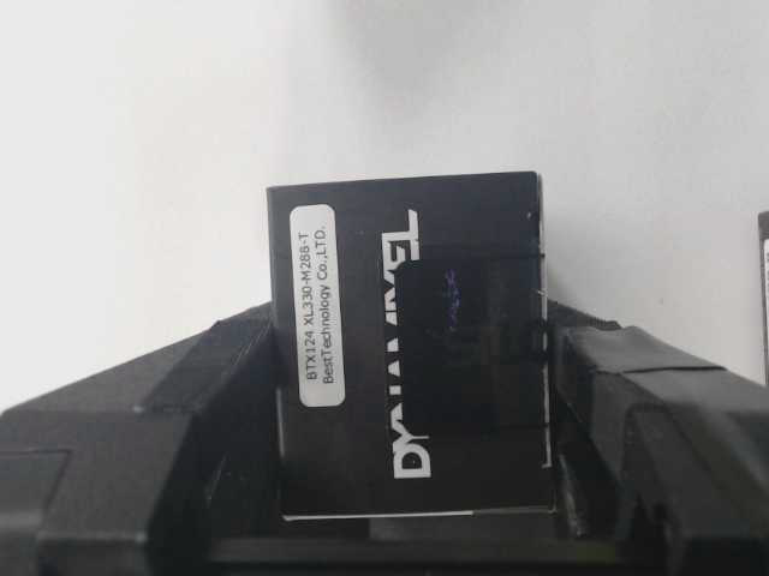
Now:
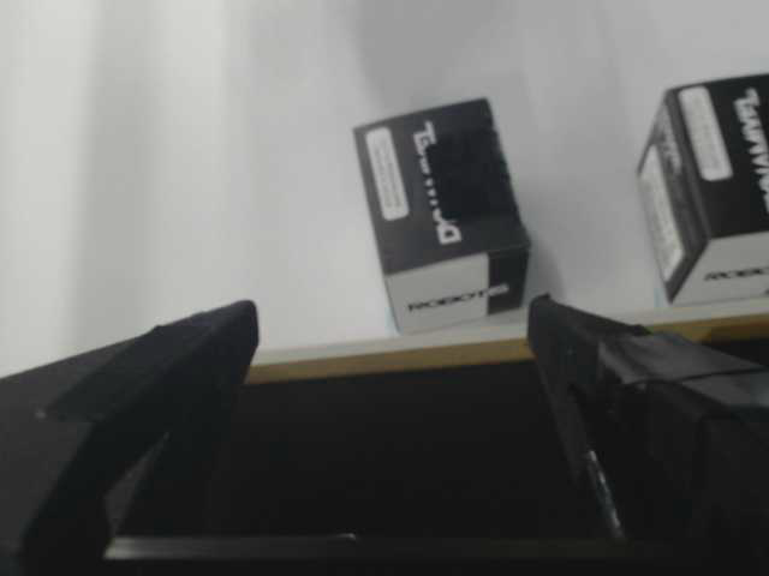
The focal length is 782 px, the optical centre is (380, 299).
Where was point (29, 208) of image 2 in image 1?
out of view
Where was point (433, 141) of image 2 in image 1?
[414, 253]
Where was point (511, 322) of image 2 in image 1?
hidden
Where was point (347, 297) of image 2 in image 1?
hidden
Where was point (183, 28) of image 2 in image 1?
out of view
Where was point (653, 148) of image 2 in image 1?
out of view
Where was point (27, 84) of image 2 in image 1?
out of view
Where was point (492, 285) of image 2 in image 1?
hidden
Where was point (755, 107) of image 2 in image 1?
out of view
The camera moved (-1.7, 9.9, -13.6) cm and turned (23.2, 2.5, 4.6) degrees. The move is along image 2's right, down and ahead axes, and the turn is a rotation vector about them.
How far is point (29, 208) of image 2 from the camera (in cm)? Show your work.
Match in image 1: out of view, so can't triangulate
Estimated depth ≈ 33.7 cm
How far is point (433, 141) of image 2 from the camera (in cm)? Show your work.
Match in image 1: (414, 253)
Lens distortion: small
Corrected for the turn = (414, 253) rotated by (-23.2, -2.5, -4.6) degrees = (390, 579)
Parallax in y = 579 − 141 = 438 px
Pixels from centre = 579 − 299 = 280 px
Depth = (focal length × move down − pixels from centre × move ahead) / parallax = (782 × 9.9 − 280 × (-13.6)) / 438 = (7741.8 − (-3808)) / 438 = 11549.8 / 438 = 26.4 cm
